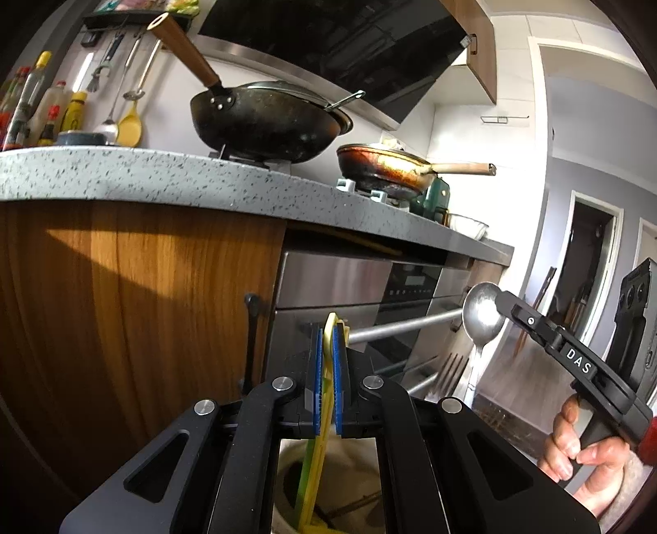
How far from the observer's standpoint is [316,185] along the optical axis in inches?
9.93

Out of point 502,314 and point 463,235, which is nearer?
point 502,314

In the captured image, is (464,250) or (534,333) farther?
(464,250)

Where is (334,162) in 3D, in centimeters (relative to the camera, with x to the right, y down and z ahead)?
(2.5, -42.5, 92.8)

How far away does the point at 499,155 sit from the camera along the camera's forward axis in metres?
0.891

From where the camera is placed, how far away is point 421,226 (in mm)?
383

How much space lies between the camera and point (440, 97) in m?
1.030

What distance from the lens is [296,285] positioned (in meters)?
0.316

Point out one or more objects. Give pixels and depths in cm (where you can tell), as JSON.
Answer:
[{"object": "brown wooden cabinet door", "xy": [136, 308], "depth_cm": 20.3}, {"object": "flat yellow-green plastic utensil", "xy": [316, 473], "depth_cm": 8.5}, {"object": "speckled grey stone worktop", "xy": [173, 177], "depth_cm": 16.9}, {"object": "shiny metal spoon", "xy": [483, 314], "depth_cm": 17.4}, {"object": "round cream utensil holder", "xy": [353, 477]}]

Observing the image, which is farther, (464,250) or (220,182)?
(464,250)

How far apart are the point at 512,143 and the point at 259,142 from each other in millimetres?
1123

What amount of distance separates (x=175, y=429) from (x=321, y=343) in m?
0.067

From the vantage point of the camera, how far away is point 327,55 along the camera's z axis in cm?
61.6

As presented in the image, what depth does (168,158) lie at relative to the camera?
6.33 inches

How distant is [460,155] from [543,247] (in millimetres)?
2492

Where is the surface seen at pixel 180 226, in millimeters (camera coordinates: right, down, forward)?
(-143, -43, 211)

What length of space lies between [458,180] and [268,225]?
1.157m

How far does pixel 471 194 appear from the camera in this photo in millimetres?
1034
